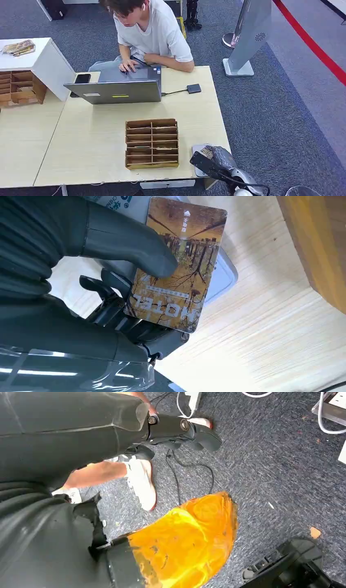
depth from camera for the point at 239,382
roughly 0.290m
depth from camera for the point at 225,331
roughly 0.237m
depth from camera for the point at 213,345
roughly 0.249m
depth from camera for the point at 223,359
roughly 0.263m
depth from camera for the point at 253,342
roughly 0.246m
